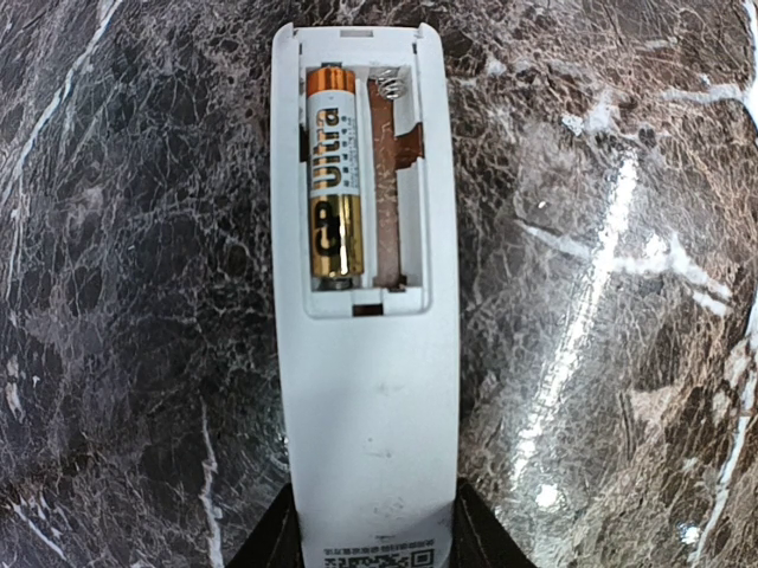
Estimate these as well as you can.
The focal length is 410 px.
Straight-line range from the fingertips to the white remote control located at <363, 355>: 4 cm.
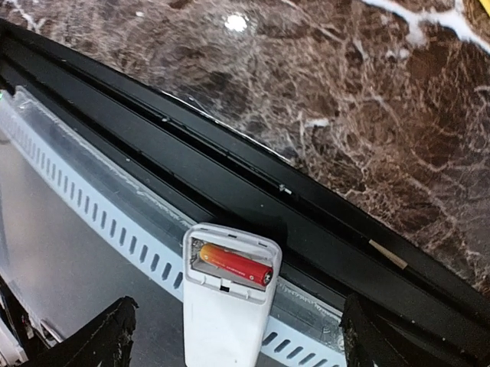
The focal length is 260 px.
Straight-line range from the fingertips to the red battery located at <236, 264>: 4 cm.
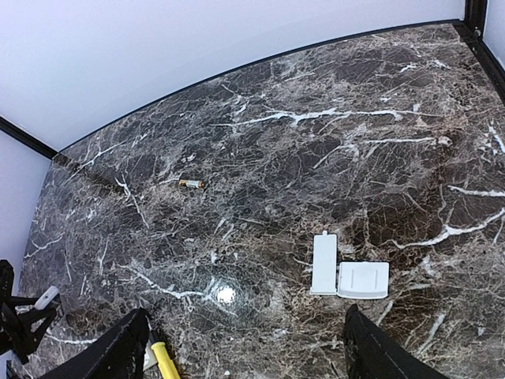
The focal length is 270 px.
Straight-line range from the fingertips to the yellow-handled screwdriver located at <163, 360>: 26 cm.
